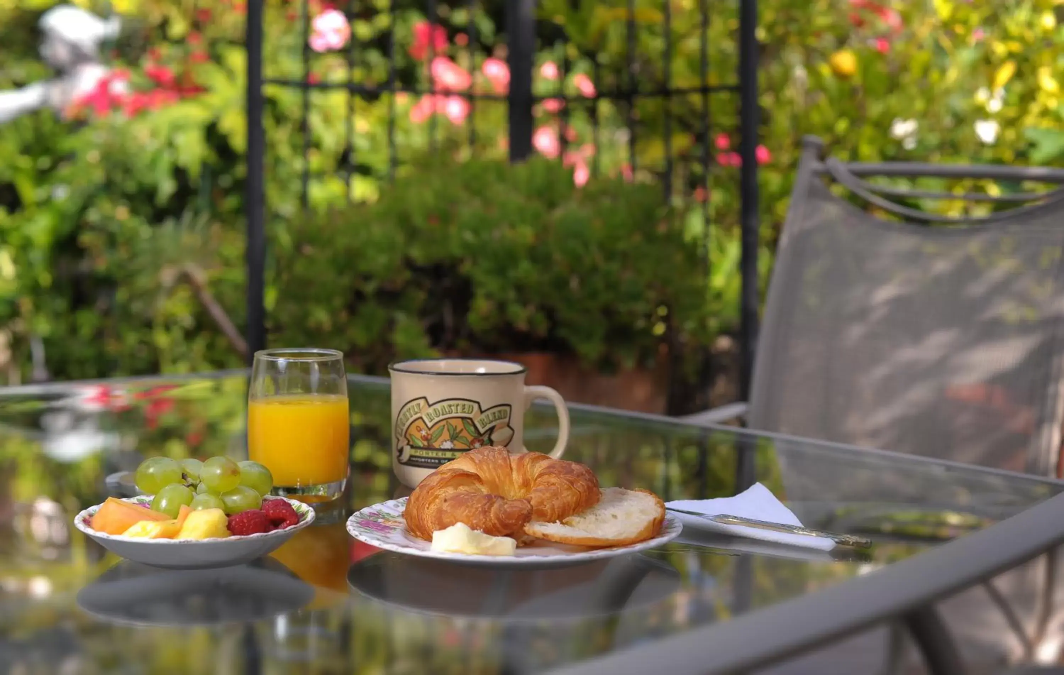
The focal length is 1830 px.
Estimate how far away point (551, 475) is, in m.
1.167
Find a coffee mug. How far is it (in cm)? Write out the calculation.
Location: (461, 412)
Edge pixels: (393, 423), (561, 395)
Size in the image = sqrt((561 - 393)^2 + (423 - 395)^2) = 170 px
Actual size ≈ 12.3 cm
Depth = focal length * actual size / size in the image = 1830 * 12.3 / 170 = 132.4 cm
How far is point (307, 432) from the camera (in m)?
1.302
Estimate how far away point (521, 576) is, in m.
1.107
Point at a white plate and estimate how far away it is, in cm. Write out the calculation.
Location: (532, 555)
Edge pixels: (347, 529), (676, 536)
Size in the image = sqrt((676 - 347)^2 + (536 - 529)^2) = 329 px
Actual size ≈ 20.5 cm
Depth = focal length * actual size / size in the image = 1830 * 20.5 / 329 = 114.0 cm
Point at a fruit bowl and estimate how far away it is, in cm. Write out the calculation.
Location: (193, 546)
Edge pixels: (73, 525), (312, 521)
Size in the image = sqrt((312 - 73)^2 + (525 - 521)^2) = 239 px
Actual size ≈ 14.3 cm
Depth = focal length * actual size / size in the image = 1830 * 14.3 / 239 = 109.5 cm
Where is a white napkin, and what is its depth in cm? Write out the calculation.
Location: (750, 510)
Edge pixels: (669, 501), (833, 542)
Size in the image = sqrt((833 - 669)^2 + (542 - 501)^2) = 169 px
Actual size ≈ 11.7 cm
Depth = focal length * actual size / size in the image = 1830 * 11.7 / 169 = 126.7 cm
